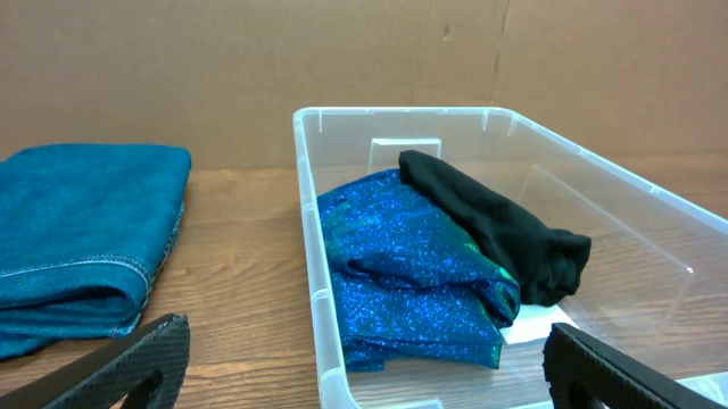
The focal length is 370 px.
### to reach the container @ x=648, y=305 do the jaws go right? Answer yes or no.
yes

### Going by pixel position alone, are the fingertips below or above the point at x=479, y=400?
above

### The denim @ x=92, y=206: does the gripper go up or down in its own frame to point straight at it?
down

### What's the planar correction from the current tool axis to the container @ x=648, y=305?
right: 23.8cm, down: 13.8cm

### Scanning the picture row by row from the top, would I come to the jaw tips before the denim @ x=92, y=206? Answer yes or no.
no

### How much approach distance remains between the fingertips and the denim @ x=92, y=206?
25.9cm

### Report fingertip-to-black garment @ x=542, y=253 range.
25.6cm

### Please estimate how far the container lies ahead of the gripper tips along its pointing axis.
16.9cm

